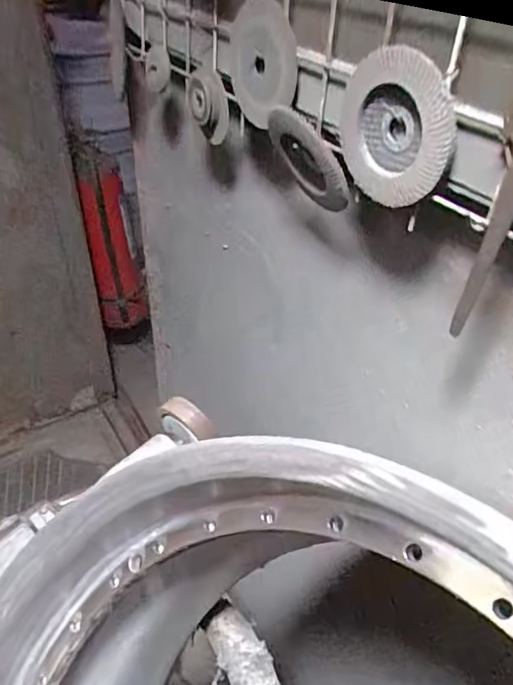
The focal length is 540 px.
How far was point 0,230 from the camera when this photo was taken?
139.2 centimetres

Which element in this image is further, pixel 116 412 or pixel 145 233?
pixel 116 412

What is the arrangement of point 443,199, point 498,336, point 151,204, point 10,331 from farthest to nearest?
point 10,331 → point 151,204 → point 498,336 → point 443,199

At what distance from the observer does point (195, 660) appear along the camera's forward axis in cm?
115.3

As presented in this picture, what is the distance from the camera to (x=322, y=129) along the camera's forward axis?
0.428 m

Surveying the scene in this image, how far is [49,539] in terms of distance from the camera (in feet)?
1.242

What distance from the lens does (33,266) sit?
1.532m

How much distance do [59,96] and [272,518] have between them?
4.494 feet

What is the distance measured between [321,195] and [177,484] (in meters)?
0.266

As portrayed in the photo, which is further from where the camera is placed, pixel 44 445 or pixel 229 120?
pixel 44 445

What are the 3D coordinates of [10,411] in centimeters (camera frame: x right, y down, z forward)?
(-78.3, 22.0, 171.7)

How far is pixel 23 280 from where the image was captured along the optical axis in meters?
1.542

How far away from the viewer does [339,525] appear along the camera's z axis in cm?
32.6

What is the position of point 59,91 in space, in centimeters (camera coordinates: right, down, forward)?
(-51.2, -65.1, 139.9)

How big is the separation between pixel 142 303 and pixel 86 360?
286 millimetres

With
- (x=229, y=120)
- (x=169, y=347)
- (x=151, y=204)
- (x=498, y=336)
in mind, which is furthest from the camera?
(x=169, y=347)

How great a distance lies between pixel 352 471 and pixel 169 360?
848mm

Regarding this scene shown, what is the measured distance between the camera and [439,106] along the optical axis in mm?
320

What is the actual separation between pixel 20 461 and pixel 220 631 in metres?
1.388

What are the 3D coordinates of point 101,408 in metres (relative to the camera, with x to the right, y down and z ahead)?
(-0.519, 0.220, 1.808)

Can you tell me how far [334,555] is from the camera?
0.816m

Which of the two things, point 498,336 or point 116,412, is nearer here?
point 498,336

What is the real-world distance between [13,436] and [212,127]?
1.488 meters
